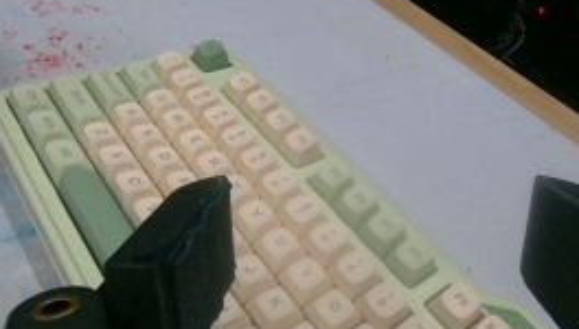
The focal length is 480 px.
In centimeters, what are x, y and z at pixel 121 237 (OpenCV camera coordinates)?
(-6.7, 3.0, 20.0)

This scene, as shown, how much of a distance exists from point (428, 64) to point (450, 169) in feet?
0.485

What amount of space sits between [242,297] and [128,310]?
0.124 metres

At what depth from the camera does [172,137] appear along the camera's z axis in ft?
0.838

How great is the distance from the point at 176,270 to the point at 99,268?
14.2cm

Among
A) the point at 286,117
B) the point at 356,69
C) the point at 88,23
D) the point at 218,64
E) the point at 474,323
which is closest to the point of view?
the point at 474,323

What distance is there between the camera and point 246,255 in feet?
0.657

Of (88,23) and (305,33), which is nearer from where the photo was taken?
(88,23)

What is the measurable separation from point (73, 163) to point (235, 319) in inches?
4.23

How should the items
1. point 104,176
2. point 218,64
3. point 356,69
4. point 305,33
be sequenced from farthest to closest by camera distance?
point 305,33 → point 356,69 → point 218,64 → point 104,176

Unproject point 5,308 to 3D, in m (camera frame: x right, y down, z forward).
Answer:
(-0.113, 0.058, 0.200)

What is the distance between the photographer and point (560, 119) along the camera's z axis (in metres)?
0.435

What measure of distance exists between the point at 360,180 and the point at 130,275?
179mm

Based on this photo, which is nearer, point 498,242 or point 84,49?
point 498,242

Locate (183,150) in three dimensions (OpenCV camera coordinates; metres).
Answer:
(-0.052, -0.007, 0.246)

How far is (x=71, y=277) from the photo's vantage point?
19.4 cm

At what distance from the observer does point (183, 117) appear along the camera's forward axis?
0.261m

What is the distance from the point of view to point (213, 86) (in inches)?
11.53

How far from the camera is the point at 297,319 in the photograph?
0.602 feet

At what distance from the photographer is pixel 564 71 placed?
1645 mm

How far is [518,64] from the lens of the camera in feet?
5.755

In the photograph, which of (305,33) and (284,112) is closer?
(284,112)

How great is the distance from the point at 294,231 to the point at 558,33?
181.9 centimetres
